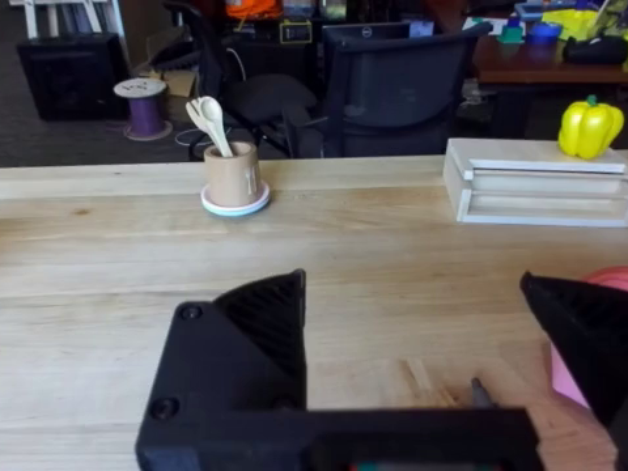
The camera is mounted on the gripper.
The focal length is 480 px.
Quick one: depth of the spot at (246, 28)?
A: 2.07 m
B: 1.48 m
A

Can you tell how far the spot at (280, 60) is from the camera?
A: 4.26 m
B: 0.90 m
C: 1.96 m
C

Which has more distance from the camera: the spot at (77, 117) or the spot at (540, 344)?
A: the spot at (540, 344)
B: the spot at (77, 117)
B

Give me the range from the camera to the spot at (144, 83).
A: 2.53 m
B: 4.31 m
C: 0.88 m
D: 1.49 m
A

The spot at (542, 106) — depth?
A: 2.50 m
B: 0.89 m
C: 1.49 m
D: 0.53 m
A

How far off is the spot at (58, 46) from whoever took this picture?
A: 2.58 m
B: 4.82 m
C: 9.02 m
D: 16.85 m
A

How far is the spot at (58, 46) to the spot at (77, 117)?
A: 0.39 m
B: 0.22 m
A

